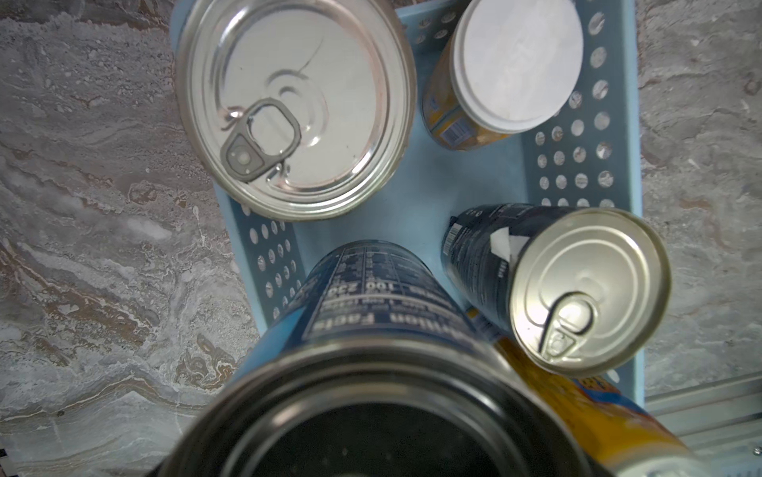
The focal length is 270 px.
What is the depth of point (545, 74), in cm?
12.9
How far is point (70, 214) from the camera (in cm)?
20.6
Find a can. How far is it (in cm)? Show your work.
Position in the image: (562, 272)
Edges: (550, 370), (559, 207)
Apparent span = √((559 − 550)² + (370 − 207)²) = 163 px
Physical span ≈ 6.9 cm
Depth = focal length × physical span / apparent span = 270 × 6.9 / 163 = 11.4 cm
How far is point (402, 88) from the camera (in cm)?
9.5
